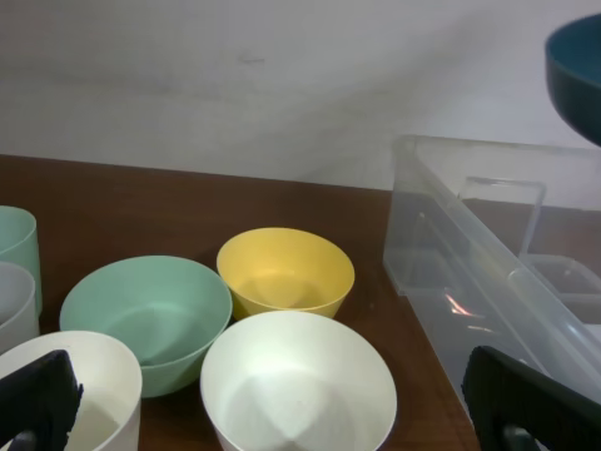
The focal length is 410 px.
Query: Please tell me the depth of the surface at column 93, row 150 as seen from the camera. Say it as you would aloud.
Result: Fifty-nine centimetres
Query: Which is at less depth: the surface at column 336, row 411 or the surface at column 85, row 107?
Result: The surface at column 336, row 411
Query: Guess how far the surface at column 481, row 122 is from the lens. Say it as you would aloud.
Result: Sixty centimetres
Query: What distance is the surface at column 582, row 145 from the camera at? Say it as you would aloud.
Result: Sixty-two centimetres
